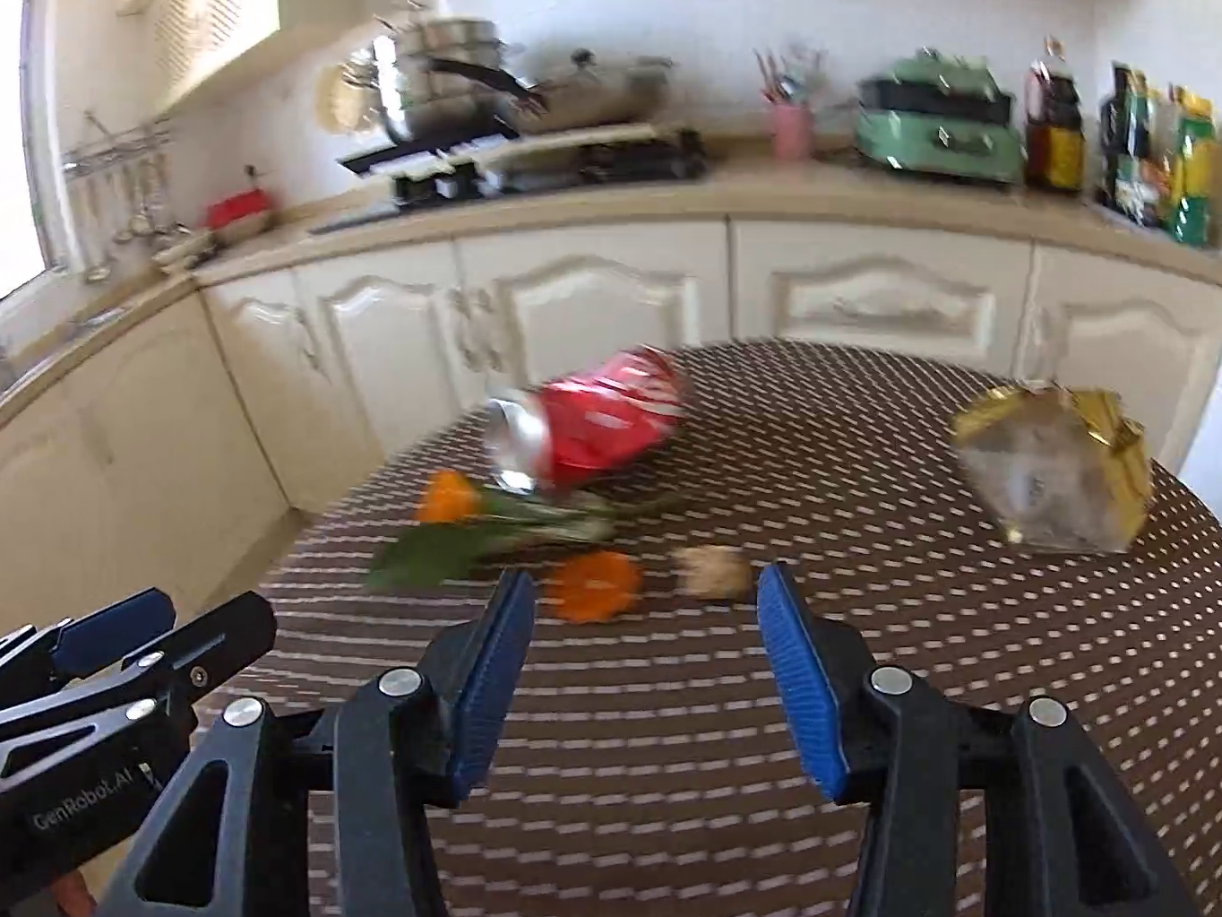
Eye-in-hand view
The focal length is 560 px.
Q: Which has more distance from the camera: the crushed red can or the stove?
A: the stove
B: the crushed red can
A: A
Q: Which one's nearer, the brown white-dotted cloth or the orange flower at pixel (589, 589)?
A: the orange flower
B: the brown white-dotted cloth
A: B
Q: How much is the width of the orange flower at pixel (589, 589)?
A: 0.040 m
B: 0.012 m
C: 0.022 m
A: A
